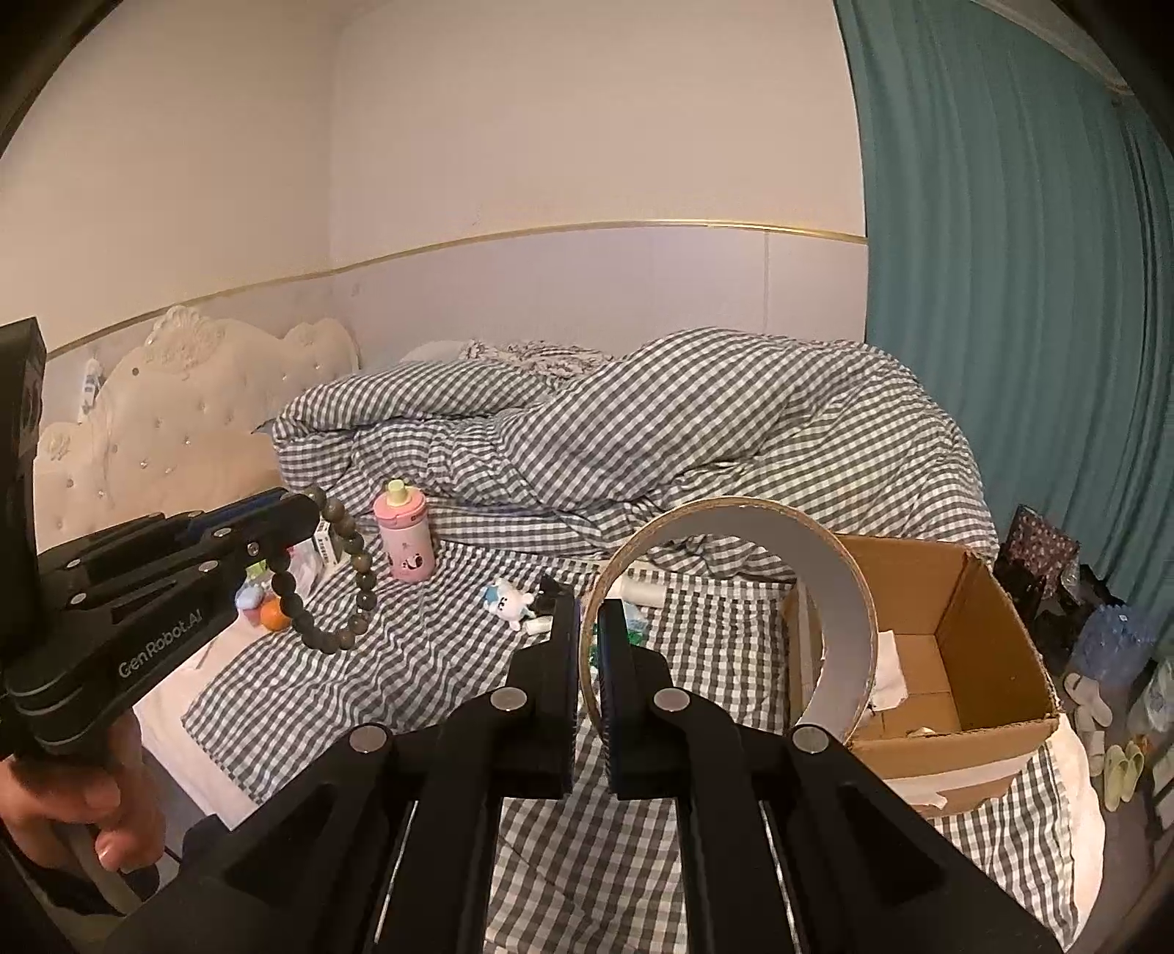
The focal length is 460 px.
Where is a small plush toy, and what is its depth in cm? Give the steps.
Pixel: (503, 597)
Endpoints: (489, 585), (530, 618)
Size in pixels = √((530 - 489)² + (618 - 585)²) = 53 px
Actual size ≈ 7.0 cm
Distance = focal length × actual size / size in pixels = 460 × 7.0 / 53 = 60.8 cm
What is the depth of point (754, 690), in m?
0.447
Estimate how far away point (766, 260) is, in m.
1.170
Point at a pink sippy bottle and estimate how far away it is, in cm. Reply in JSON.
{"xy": [401, 511], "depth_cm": 63.3}
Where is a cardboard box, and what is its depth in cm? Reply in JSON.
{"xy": [955, 601], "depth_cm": 40.4}
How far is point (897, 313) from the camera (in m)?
1.131
